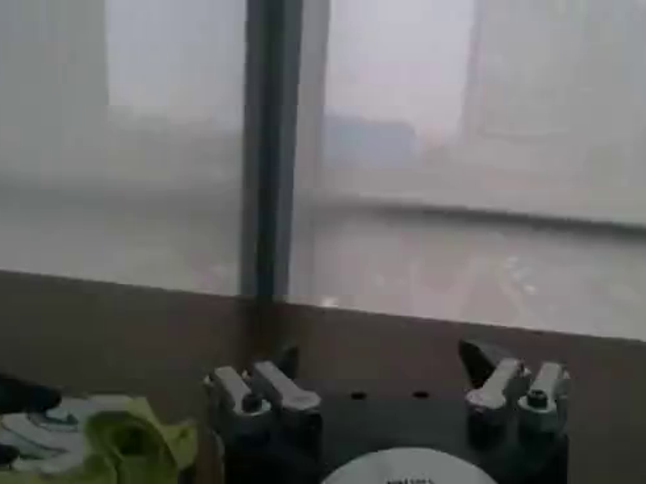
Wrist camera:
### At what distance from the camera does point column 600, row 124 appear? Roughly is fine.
Estimated at 74 cm.

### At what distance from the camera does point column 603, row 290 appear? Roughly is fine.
Estimated at 80 cm.

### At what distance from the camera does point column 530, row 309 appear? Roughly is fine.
Estimated at 82 cm.

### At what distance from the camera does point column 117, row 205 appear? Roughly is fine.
Estimated at 86 cm.

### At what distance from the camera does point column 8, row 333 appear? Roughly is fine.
Estimated at 56 cm.

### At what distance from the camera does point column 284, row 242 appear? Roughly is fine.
Estimated at 84 cm.

